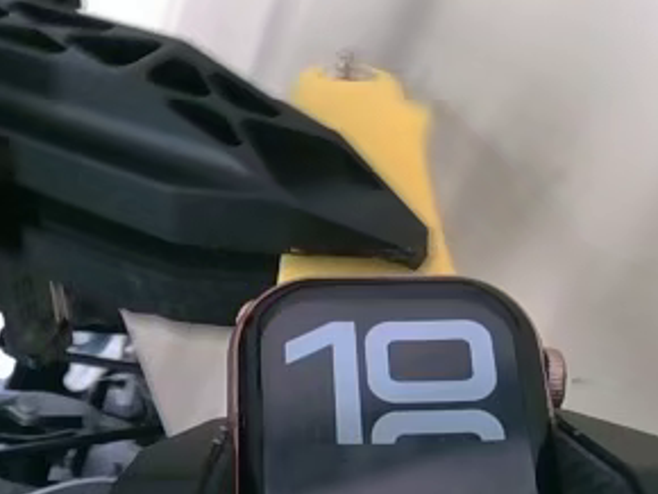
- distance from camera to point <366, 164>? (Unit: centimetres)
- About 12 centimetres from the camera.
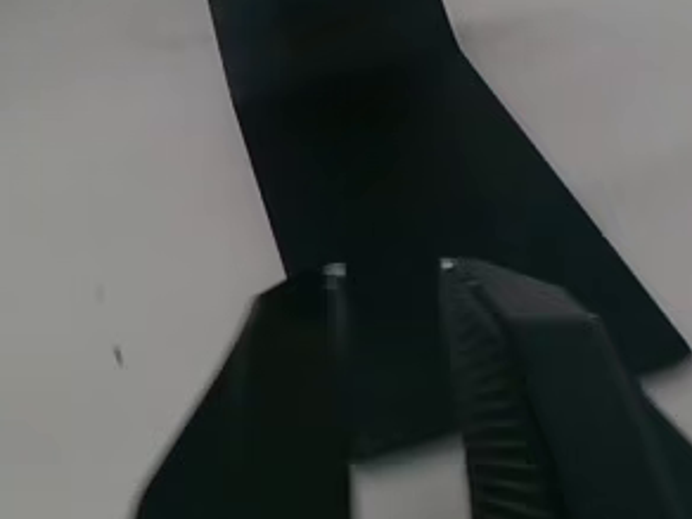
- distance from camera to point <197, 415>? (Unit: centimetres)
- About 8 centimetres from the camera.
